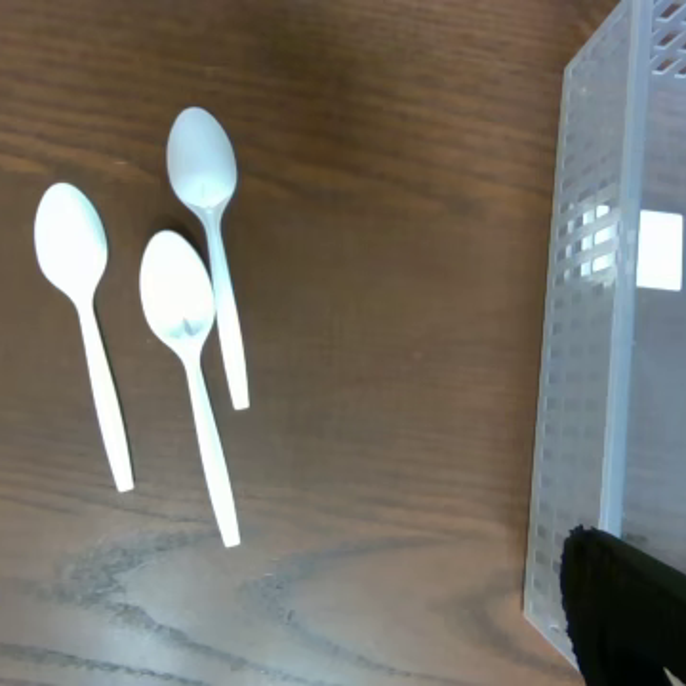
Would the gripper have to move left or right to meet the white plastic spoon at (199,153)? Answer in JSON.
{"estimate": "left"}
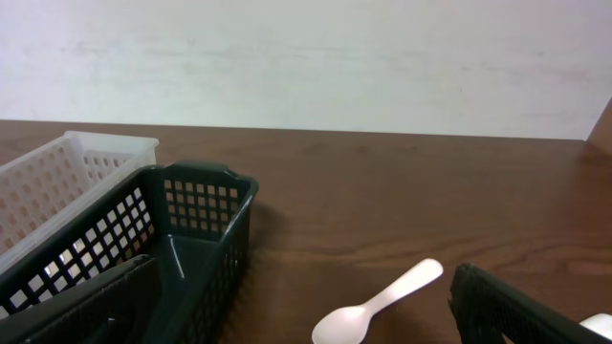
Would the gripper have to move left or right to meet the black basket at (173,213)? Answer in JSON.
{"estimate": "left"}
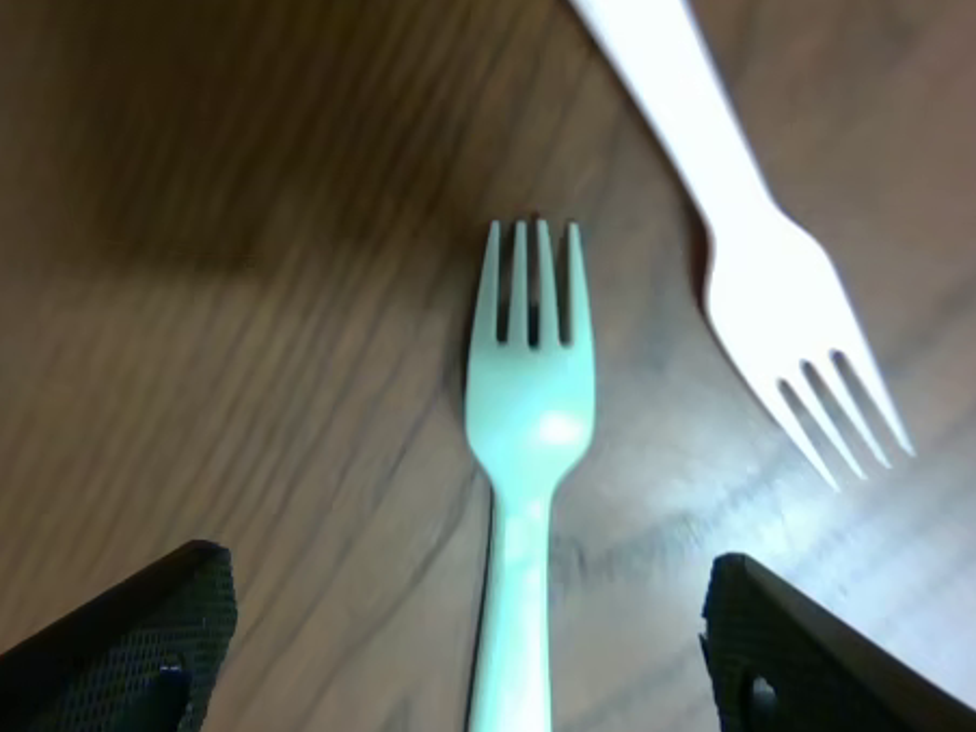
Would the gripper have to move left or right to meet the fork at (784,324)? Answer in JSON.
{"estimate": "right"}
